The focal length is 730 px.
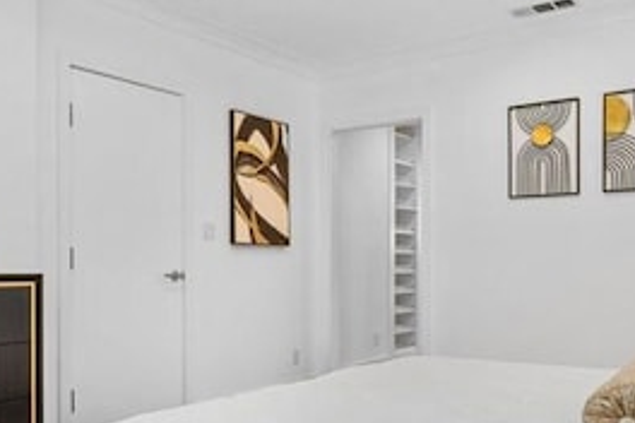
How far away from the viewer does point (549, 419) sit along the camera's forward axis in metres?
2.17

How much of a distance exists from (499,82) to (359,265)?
209cm

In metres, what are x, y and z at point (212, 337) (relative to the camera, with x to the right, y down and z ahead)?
(-0.69, 0.84, 4.80)

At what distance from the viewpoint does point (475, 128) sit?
4996 millimetres

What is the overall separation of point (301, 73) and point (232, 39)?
0.81m

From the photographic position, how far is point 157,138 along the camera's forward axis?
450cm

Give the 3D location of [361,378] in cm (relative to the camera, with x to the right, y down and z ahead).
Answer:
(17, 66, 284)

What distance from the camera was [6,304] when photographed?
308 centimetres

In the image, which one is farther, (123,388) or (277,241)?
(277,241)

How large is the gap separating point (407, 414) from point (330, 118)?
3.77 m

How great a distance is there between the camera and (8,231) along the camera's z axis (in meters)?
3.53

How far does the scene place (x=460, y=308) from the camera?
4969 mm

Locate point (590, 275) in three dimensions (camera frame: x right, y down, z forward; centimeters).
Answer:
(167, 40, 448)

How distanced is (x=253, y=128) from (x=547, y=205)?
2.05 meters

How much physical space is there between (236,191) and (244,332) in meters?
0.99

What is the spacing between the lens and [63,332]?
3852mm

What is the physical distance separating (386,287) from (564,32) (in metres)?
2.77

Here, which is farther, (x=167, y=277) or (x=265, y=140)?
(x=265, y=140)

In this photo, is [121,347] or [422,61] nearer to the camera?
[121,347]

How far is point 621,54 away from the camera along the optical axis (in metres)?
4.44

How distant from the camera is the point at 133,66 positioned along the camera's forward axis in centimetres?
438
